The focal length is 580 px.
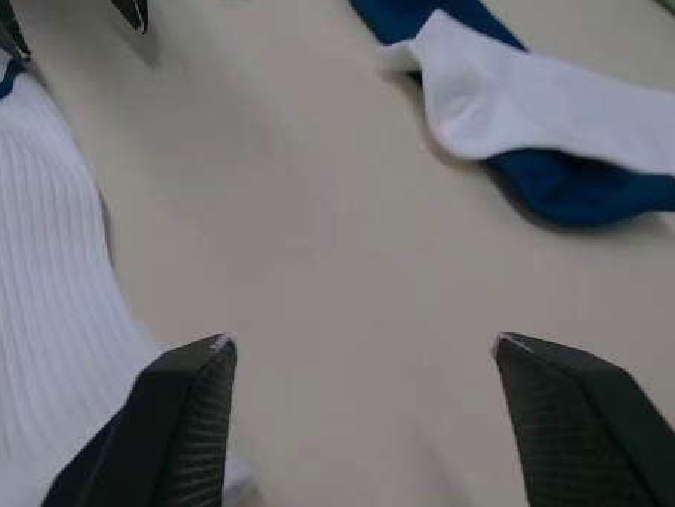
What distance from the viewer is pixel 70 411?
0.463 ft

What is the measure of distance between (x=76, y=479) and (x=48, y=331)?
0.102m

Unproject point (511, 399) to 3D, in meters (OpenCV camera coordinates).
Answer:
(0.031, 0.026, 0.102)

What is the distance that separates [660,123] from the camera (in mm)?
293

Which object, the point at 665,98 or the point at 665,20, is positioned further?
the point at 665,20

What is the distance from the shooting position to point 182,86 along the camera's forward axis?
23.5 cm

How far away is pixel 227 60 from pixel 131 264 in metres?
0.118

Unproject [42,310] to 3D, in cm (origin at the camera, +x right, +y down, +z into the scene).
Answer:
(-8.2, 1.6, 15.7)

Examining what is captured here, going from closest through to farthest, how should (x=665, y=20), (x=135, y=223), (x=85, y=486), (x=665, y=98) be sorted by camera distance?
(x=85, y=486), (x=135, y=223), (x=665, y=98), (x=665, y=20)

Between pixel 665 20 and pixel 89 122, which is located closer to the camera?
pixel 89 122

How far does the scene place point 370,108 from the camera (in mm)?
257

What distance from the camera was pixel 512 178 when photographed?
23.8 cm

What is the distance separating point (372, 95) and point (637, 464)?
22.2 centimetres

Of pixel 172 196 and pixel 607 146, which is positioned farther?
pixel 607 146

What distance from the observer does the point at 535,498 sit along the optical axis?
3.45 inches

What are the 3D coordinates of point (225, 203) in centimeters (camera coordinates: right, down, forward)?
(-3.9, -1.7, 20.1)

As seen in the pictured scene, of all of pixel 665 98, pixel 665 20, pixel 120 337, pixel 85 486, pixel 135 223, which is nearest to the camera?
pixel 85 486

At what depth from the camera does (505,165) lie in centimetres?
24.0

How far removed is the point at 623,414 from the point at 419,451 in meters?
0.101

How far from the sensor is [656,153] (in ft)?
0.892

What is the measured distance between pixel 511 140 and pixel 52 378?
0.194m

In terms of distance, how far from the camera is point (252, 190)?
208 mm

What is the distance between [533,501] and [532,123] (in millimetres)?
200
